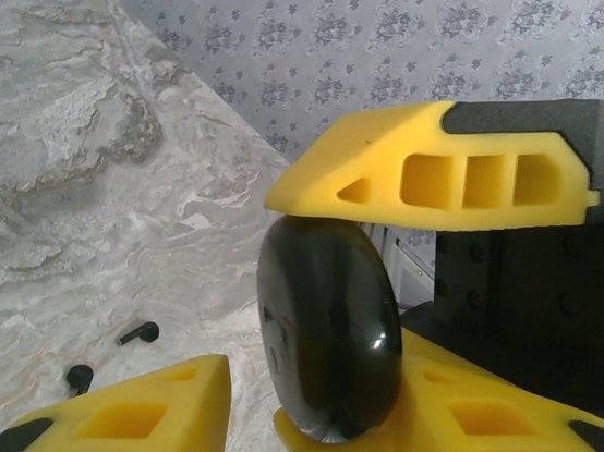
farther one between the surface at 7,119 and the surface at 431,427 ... the surface at 7,119
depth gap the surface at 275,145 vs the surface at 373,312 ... 64.3 cm
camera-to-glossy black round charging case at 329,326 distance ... 7.2 cm
